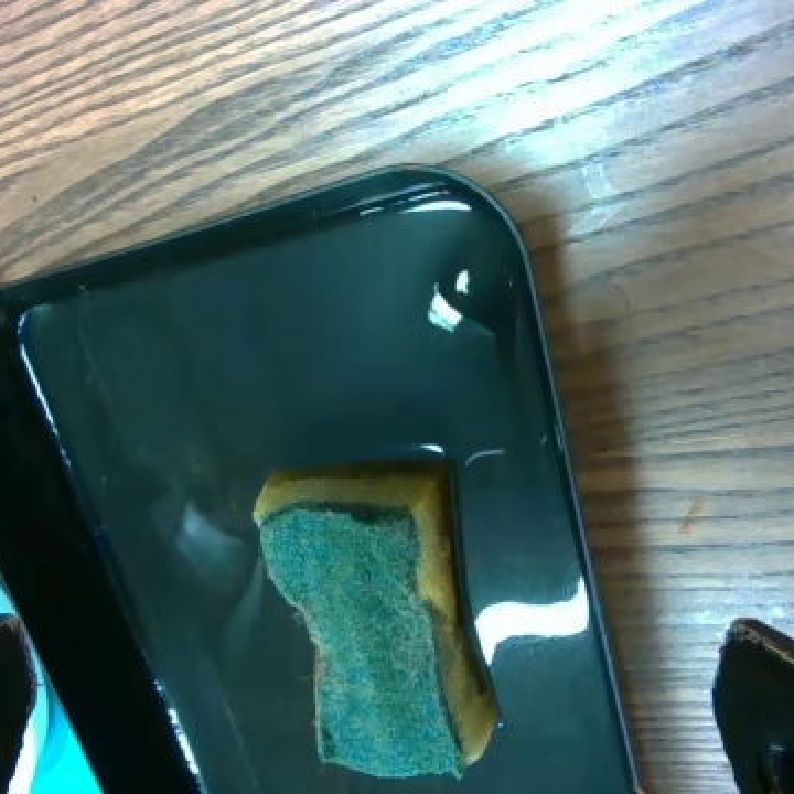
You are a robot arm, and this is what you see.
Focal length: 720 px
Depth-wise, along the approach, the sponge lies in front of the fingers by 3.3 inches.
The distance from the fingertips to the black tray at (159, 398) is 6.3 inches.
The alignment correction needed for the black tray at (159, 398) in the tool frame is 2.7 inches left and 1.1 inches down.
